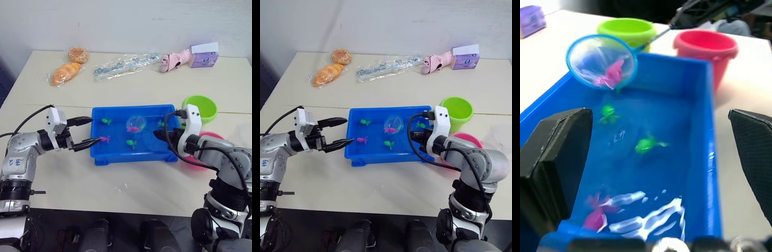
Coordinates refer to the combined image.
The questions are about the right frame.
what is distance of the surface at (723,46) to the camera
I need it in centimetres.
37.9 centimetres
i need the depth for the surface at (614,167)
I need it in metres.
0.229 metres
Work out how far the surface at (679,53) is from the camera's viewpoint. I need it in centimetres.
34.1 centimetres
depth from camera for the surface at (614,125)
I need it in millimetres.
279 millimetres
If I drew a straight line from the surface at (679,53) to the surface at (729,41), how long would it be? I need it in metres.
0.103 metres
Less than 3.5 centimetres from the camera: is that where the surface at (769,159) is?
No
